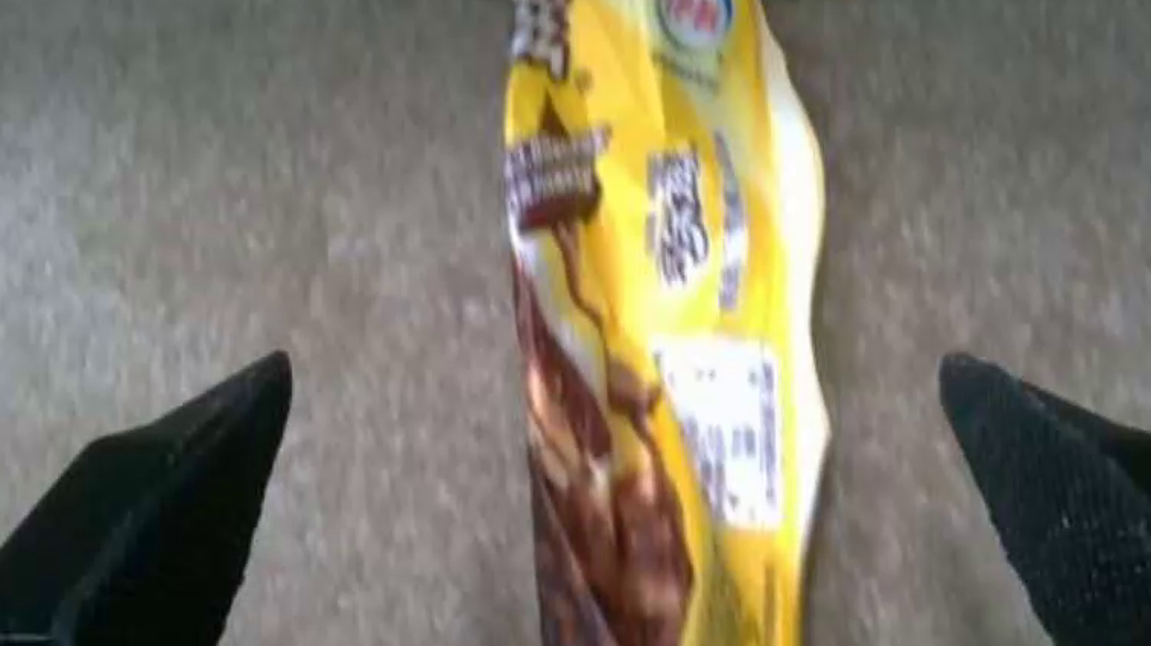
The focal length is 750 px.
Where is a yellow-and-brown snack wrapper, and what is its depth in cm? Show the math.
Position in the image: (666, 204)
Edge pixels: (524, 357), (811, 352)
Span in the image = sqrt((811 - 524)^2 + (357 - 352)^2) = 287 px
Real span: about 6.5 cm
Depth = focal length * real span / span in the image = 750 * 6.5 / 287 = 17.0 cm
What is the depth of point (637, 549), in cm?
15.3
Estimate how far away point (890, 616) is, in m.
0.162
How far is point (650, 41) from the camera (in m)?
0.180
